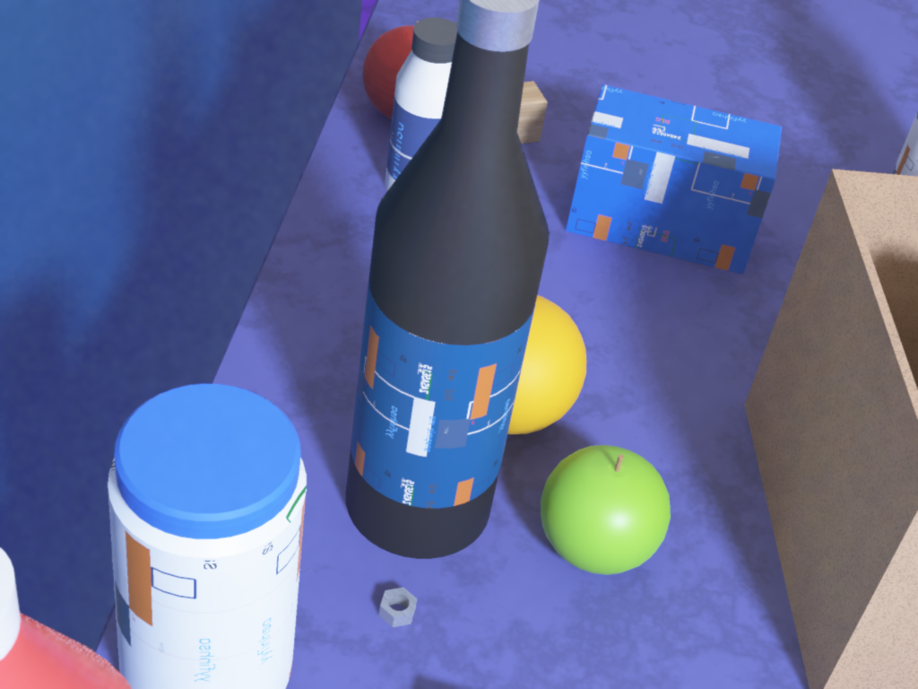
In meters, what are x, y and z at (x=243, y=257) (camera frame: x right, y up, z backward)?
(-0.233, 0.094, -1.595)

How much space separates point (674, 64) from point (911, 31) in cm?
22.0

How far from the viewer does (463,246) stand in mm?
607

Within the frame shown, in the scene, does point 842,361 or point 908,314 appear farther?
point 908,314

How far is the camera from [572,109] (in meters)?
1.043

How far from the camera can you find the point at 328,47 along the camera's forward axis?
72.42 inches

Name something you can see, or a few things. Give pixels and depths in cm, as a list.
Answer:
- bottle (450, 304): 62.1 cm
- box (674, 178): 89.7 cm

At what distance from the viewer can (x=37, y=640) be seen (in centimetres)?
35.5

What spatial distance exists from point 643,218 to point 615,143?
2.26 inches

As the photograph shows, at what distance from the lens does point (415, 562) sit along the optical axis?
0.738 m

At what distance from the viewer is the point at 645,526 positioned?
71.3 cm

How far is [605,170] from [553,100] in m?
0.161

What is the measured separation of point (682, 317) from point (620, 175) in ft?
0.311

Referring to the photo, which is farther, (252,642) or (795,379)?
(795,379)

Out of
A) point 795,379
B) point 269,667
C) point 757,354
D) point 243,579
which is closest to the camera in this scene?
point 243,579

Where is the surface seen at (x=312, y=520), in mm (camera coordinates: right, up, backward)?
(-75, -90, -749)

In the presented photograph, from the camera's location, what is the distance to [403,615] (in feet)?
2.310

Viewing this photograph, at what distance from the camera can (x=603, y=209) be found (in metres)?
0.924
